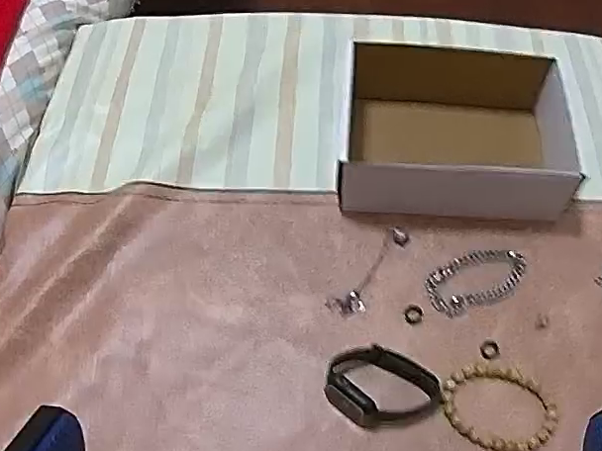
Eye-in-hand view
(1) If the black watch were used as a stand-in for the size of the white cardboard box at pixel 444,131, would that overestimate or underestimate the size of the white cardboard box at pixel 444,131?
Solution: Underestimate
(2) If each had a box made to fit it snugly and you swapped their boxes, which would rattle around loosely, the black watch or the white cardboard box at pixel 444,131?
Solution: The black watch
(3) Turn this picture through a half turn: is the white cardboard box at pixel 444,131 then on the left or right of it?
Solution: Left
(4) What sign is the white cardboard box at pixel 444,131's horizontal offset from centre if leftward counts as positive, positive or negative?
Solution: Negative
